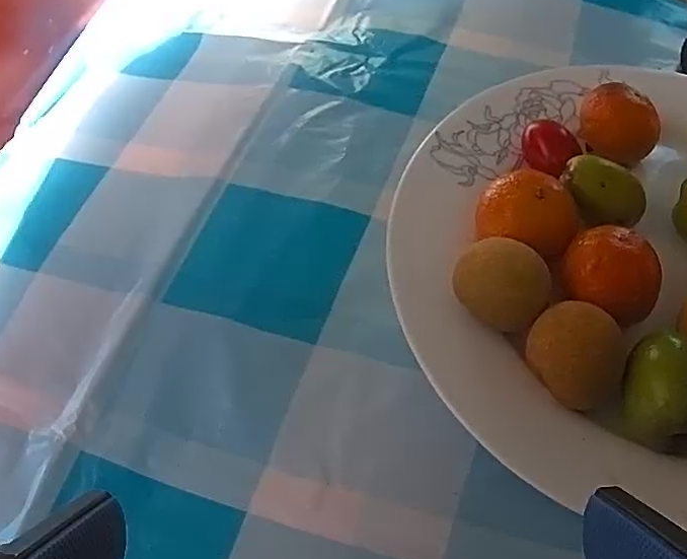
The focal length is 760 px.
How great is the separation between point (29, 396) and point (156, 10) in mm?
215

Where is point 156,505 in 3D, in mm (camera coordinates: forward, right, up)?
(207, -54, -65)

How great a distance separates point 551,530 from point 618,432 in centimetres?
3.3

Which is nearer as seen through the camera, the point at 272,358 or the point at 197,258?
the point at 272,358

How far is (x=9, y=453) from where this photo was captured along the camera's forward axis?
218 millimetres

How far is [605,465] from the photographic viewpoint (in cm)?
19.3

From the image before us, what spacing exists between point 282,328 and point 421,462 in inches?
2.46

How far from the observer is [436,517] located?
0.658ft

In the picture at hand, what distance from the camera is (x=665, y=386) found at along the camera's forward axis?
0.19 meters

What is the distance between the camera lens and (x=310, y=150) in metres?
0.29

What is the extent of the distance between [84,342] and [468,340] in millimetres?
125

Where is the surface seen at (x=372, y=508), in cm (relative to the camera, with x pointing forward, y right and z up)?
(20.4, 0.8, -6.4)

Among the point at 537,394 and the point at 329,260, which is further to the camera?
the point at 329,260

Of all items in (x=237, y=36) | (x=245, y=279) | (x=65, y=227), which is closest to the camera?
(x=245, y=279)

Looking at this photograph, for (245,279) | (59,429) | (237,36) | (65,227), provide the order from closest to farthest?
(59,429) < (245,279) < (65,227) < (237,36)

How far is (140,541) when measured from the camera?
201 millimetres

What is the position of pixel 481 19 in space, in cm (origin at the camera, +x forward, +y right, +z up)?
(34.1, 6.5, 12.4)

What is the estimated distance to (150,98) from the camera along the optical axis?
1.043 ft

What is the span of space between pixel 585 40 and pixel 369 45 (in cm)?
10.3

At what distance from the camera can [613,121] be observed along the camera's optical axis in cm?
26.0

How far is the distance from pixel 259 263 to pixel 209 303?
0.89 inches

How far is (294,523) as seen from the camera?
202 millimetres

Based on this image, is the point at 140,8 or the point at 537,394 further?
the point at 140,8
